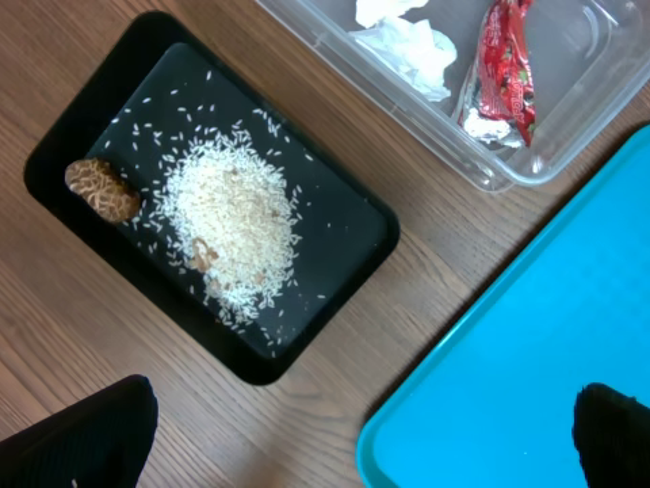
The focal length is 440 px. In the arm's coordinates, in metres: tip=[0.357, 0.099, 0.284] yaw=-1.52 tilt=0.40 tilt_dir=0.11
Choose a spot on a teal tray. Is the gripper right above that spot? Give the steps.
Teal tray: pixel (641, 304)
Going straight down, the gripper lands at: (374, 265)
Offset right in the image ≈ 0.230 m
Offset up in the image ≈ -0.033 m
Image right, in the arm's axes = (cos(yaw), sin(yaw)) = (cos(-1.52), sin(-1.52)) = (0.051, -0.999)
Image up, in the arm's axes = (-sin(yaw), cos(yaw)) = (0.999, 0.051)
Move = offset right × image right + offset up × image up = 0.230 × (0.051, -0.999) + (-0.033) × (0.999, 0.051) = (-0.021, -0.231) m
Goal = tip + move = (0.357, 0.099) + (-0.021, -0.231) = (0.336, -0.132) m
Distance to move = √((-0.021)² + (-0.231)²) = 0.232 m
Lined up (within 0.02 m)? 0.232 ≥ 0.02, so no
